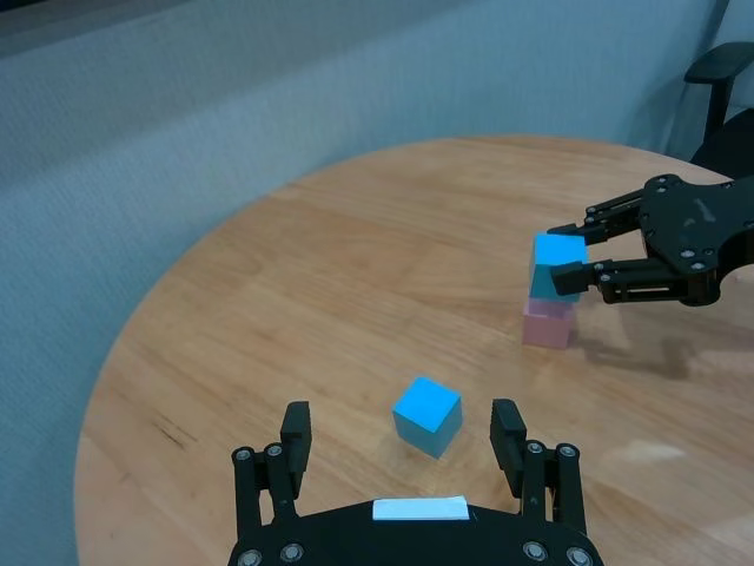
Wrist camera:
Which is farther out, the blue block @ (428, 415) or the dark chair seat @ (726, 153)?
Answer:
That would be the dark chair seat.
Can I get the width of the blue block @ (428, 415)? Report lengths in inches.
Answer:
That'd be about 1.5 inches.
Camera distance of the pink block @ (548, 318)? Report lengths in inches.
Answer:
Looks like 12.0 inches.
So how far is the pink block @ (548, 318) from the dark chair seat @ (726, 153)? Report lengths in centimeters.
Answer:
~102.2 centimeters
